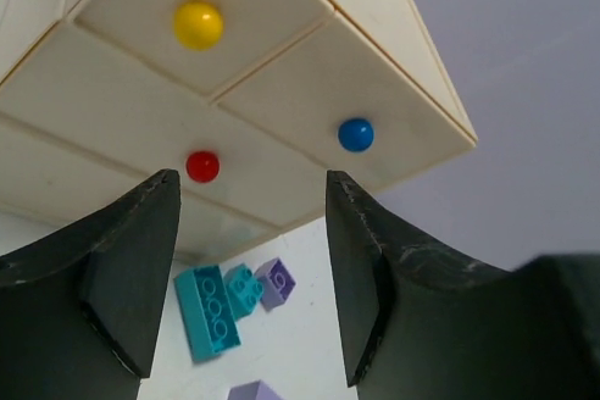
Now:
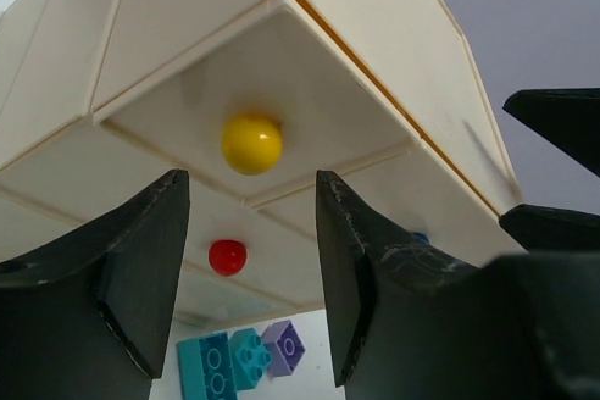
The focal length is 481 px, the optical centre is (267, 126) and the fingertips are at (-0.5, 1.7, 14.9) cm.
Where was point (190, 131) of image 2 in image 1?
[148, 24]
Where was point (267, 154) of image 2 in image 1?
[211, 31]
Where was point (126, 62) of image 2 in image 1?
out of view
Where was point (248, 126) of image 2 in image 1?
[193, 9]
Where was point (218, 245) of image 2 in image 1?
[193, 157]
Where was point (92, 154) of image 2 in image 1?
[71, 60]
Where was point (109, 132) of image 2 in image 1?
[82, 30]
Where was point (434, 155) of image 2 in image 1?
[350, 26]
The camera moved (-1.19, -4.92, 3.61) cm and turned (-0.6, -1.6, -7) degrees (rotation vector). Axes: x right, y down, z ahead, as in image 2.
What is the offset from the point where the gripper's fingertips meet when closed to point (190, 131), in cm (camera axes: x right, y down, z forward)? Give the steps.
In image 1: (148, 24)
Lens distortion: small
Corrected for the turn = (148, 24) rotated by (0.6, 1.6, 7) degrees = (175, 6)
Shift in y = 6 - 131 = -125 px
Pixels from centre = 6 - 126 = -120 px
Depth = (focal length · move down - pixels from centre · move ahead) / shift = (481 · (-4.92) - (-120) · 3.61) / (-125) = (-2366.52 - (-433.2)) / (-125) = -1933.32 / (-125) = 15.5 cm
Right of the camera = (x - centre x) · depth / focal length = (190 - 267) · 15.5 / 481 = -2.5 cm
Down from the camera = (y - centre y) · depth / focal length = (131 - 126) · 15.5 / 481 = 0.2 cm
Offset = (right, down, depth) - fingertips = (-2.5, 0.2, 15.5) - (-0.5, 1.7, 14.9) = (-2.0, -1.5, 0.6) cm
Would closing now pinch that exact spot? no
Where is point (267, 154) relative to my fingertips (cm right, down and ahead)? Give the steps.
In image 1: (211, 31)
Lens distortion: small
Corrected for the turn = (211, 31) rotated by (0.6, 1.6, 7) degrees = (237, 21)
Shift in y = 21 - 154 = -133 px
Pixels from centre = 21 - 126 = -105 px
Depth = (focal length · move down - pixels from centre · move ahead) / shift = (481 · (-4.92) - (-105) · 3.61) / (-133) = (-2366.52 - (-379.05)) / (-133) = -1987.47 / (-133) = 14.9 cm
Right of the camera = (x - centre x) · depth / focal length = (267 - 267) · 14.9 / 481 = 0.0 cm
Down from the camera = (y - centre y) · depth / focal length = (154 - 126) · 14.9 / 481 = 0.9 cm
Offset = (right, down, depth) - fingertips = (0.0, 0.9, 14.9) - (-0.5, 1.7, 14.9) = (0.5, -0.8, 0.0) cm
Would closing now pinch that exact spot? maybe
